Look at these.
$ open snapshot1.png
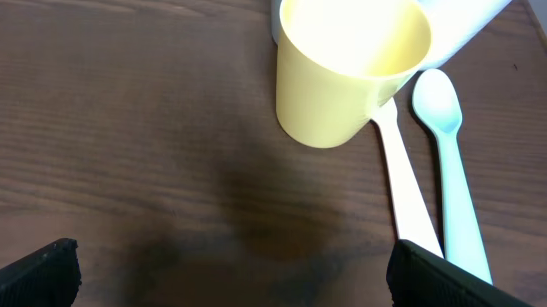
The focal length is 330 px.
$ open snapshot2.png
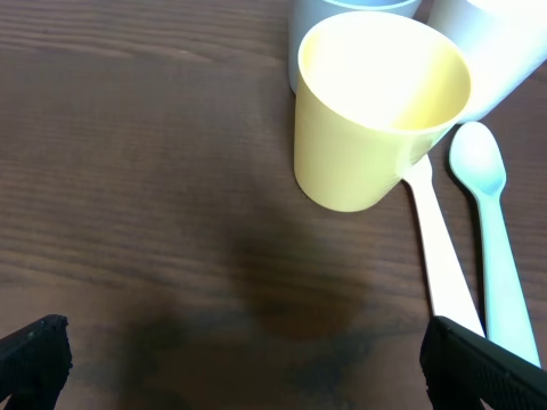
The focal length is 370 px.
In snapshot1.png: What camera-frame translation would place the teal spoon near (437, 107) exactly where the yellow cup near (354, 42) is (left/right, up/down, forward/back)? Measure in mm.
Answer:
left: 68; up: 38; back: 24
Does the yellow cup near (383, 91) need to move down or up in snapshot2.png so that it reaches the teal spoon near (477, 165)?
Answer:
down
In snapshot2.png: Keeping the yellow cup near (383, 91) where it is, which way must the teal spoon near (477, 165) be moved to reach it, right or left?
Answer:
left
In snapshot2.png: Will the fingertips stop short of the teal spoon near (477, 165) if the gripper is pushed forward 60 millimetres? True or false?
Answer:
true
